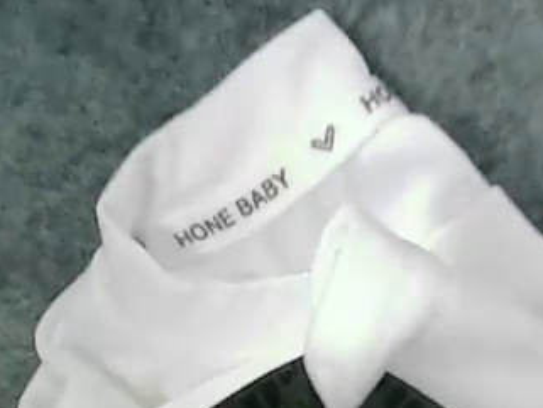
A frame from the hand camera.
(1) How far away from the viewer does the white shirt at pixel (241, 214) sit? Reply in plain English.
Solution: The white shirt at pixel (241, 214) is at a depth of 15.6 cm.
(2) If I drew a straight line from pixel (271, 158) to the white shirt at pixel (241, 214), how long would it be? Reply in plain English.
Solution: The Euclidean distance from pixel (271, 158) to the white shirt at pixel (241, 214) measures 1.3 cm.
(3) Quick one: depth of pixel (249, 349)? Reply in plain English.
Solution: The estimated depth of pixel (249, 349) from the camera is 15.6 cm.
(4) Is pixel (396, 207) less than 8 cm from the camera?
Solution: no
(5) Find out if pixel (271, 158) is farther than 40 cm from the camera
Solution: no
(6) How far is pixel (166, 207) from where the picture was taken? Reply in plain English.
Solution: From where the picture was taken, pixel (166, 207) is about 15.7 cm away.
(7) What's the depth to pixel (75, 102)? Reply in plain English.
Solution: The depth of pixel (75, 102) is 17.3 cm.
